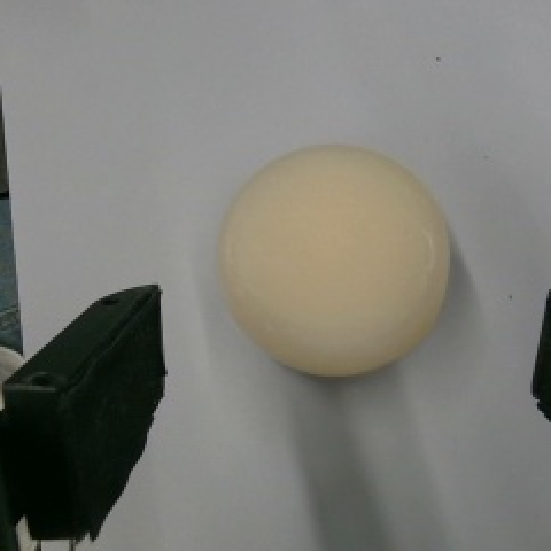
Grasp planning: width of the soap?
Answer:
I'd put it at 0.062 m.
